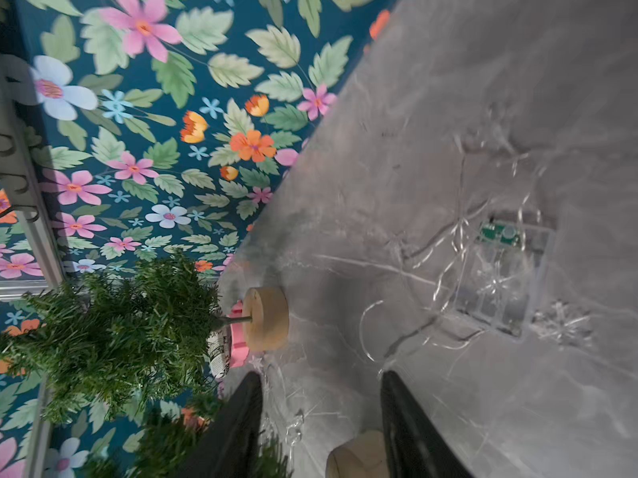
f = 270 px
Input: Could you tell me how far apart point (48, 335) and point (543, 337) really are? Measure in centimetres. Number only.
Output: 50.6
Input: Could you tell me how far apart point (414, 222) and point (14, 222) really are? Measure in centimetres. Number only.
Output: 71.5
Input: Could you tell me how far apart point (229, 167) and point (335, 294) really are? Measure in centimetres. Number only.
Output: 31.5
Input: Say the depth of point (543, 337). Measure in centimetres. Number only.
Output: 19.7
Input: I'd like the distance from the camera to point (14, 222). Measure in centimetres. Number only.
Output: 49.8
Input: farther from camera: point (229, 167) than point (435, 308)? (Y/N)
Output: Y
